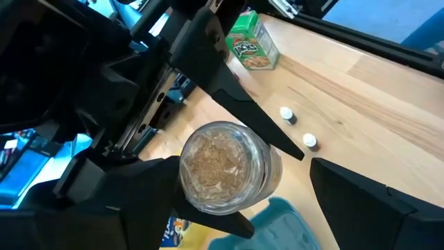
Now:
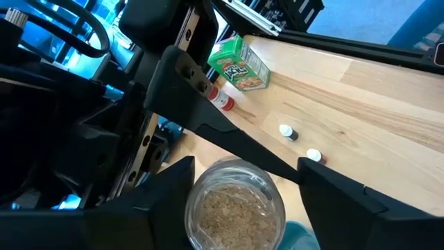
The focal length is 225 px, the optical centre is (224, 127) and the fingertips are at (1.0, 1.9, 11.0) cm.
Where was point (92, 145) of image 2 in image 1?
[115, 88]
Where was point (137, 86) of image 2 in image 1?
[162, 41]
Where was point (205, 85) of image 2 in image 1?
[224, 54]
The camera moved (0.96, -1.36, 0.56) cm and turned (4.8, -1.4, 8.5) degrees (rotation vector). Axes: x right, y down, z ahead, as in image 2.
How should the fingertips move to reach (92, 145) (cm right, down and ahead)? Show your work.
In image 1: (115, 88)
Lens distortion: small
Corrected for the turn = (115, 88) rotated by (-4.8, 1.4, -8.5) degrees = (119, 123)
Shift in x = 119 - 92 = 27 px
Pixels from centre = 119 - 224 = -105 px
Depth = (focal length * move right - pixels from centre * move ahead) / shift = (225 * 0.96 - (-105) * 0.56) / 27 = (216 - (-58.8)) / 27 = 274.8 / 27 = 10.2 cm
Right of the camera = (x - centre x) * depth / focal length = (92 - 224) * 10.2 / 225 = -6.0 cm
Down from the camera = (y - centre y) * depth / focal length = (145 - 127) * 10.2 / 225 = 0.8 cm
From the fingertips = (right, down, depth) - fingertips = (-6.0, 0.8, 10.2) - (1.0, 1.9, 11.0) = (-7.0, -1.1, -0.8) cm
Between the fingers? no
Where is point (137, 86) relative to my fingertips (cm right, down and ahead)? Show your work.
In image 1: (162, 41)
Lens distortion: small
Corrected for the turn = (162, 41) rotated by (-4.8, 1.4, -8.5) degrees = (159, 72)
Shift in x = 159 - 137 = 22 px
Pixels from centre = 159 - 224 = -65 px
Depth = (focal length * move right - pixels from centre * move ahead) / shift = (225 * 0.96 - (-65) * 0.56) / 22 = (216 - (-36.4)) / 22 = 252.4 / 22 = 11.5 cm
Right of the camera = (x - centre x) * depth / focal length = (137 - 224) * 11.5 / 225 = -4.4 cm
Down from the camera = (y - centre y) * depth / focal length = (86 - 127) * 11.5 / 225 = -2.1 cm
From the fingertips = (right, down, depth) - fingertips = (-4.4, -2.1, 11.5) - (1.0, 1.9, 11.0) = (-5.4, -4.0, 0.5) cm
Between the fingers? no
